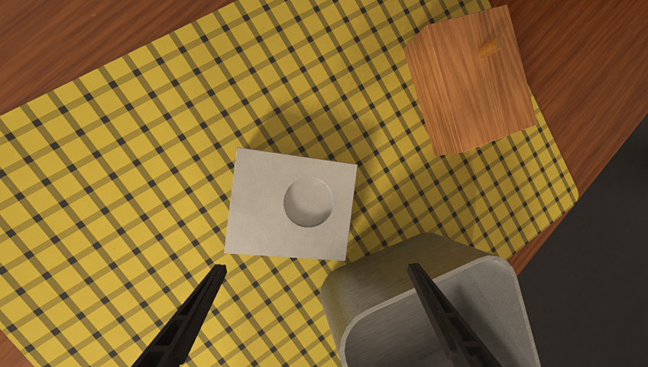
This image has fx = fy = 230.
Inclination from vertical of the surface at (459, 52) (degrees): 90
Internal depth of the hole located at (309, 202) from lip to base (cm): 0.6
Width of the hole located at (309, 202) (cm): 3.3
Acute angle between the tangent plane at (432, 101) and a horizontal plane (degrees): 90
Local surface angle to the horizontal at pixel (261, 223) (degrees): 0
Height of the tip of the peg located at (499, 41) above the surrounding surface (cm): 1.4
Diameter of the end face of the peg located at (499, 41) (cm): 0.8
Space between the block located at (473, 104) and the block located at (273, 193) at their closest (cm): 7.5
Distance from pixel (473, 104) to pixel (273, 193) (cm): 15.5
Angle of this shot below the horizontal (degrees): 79
